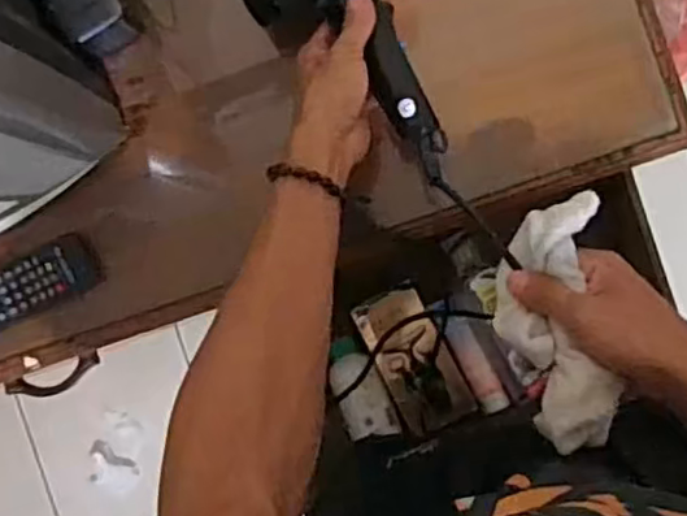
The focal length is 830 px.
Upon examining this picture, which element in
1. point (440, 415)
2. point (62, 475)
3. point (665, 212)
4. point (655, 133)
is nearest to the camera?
point (655, 133)

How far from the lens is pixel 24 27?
0.609 meters

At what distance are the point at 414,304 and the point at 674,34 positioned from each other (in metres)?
0.665

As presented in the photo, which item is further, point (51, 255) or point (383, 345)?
point (383, 345)

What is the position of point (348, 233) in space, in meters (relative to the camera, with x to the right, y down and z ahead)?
(0.005, -0.023, 0.778)

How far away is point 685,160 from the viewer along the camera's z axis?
1.289m

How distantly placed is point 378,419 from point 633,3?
1.398 feet

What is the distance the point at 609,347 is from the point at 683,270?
84.9cm

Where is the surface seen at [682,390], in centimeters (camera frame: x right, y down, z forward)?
(19.3, 7.6, 46.8)

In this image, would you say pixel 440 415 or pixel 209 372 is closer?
pixel 209 372

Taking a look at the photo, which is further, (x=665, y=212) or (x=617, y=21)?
(x=665, y=212)

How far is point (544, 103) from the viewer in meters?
0.675

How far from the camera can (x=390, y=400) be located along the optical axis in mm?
783

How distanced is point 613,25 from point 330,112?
0.267m

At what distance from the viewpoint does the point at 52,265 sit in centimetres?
69.0

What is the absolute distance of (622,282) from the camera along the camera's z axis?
1.640ft

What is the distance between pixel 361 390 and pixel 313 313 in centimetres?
31.7

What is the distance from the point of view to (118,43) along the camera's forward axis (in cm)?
69.3

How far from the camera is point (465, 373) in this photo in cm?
78.5

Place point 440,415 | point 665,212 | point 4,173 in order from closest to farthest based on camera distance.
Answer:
point 4,173 < point 440,415 < point 665,212

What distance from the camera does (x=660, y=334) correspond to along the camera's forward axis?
475 millimetres

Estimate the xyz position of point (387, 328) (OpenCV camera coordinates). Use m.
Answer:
(0.042, 0.066, 0.785)

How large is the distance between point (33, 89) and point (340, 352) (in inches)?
14.16
